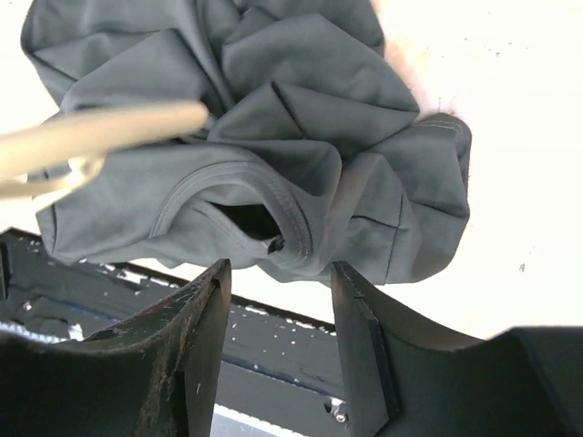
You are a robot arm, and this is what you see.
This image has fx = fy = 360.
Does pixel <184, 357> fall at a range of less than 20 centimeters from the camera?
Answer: Yep.
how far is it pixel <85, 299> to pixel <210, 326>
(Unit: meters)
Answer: 0.324 meters.
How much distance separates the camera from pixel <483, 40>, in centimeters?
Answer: 21.6 centimeters.
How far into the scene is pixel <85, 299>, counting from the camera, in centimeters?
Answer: 36.9 centimeters.
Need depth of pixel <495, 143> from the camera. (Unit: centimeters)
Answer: 22.9 centimeters.
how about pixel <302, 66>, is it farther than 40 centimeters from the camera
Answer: Nope.
